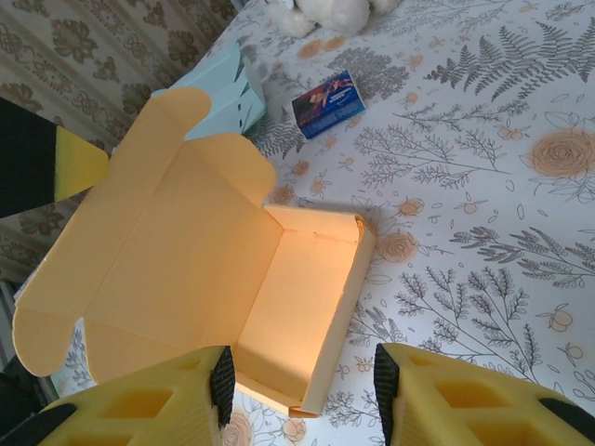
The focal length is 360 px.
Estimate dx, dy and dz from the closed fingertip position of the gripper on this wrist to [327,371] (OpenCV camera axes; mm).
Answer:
(19, 73, 172)

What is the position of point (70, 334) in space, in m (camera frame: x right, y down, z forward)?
(-0.124, 0.060, 0.193)

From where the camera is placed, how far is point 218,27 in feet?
2.537

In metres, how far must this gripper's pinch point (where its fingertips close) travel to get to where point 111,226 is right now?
0.162

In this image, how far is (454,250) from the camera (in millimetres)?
277

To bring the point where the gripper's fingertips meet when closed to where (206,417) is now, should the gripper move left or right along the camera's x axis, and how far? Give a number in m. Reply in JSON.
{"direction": "left", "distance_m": 0.019}

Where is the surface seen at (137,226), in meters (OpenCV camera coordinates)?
(-0.100, 0.002, 0.222)

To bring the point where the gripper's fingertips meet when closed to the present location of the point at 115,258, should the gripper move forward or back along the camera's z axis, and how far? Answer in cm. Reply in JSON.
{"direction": "forward", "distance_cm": 12.0}

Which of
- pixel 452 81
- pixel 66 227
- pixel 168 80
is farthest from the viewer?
pixel 168 80

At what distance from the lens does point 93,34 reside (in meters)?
0.618

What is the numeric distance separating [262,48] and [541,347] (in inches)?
22.07

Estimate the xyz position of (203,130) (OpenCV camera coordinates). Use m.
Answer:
(-0.147, -0.140, 0.550)

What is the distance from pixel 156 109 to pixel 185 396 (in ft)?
0.608

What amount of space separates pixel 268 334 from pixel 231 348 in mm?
36

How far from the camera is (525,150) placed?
0.945ft

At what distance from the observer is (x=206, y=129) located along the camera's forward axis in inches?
21.54

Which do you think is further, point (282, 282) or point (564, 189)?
point (282, 282)

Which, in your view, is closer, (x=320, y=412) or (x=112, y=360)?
(x=112, y=360)

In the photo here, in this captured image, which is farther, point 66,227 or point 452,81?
point 452,81

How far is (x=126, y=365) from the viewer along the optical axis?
0.225m

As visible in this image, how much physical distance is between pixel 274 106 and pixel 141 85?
35.9 centimetres

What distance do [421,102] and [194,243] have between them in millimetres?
264

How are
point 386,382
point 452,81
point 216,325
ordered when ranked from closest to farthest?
point 386,382 → point 216,325 → point 452,81

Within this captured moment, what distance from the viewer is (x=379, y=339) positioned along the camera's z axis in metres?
0.270

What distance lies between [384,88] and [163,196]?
283 mm

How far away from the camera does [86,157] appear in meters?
0.183

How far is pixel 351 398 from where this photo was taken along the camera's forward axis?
0.259 metres
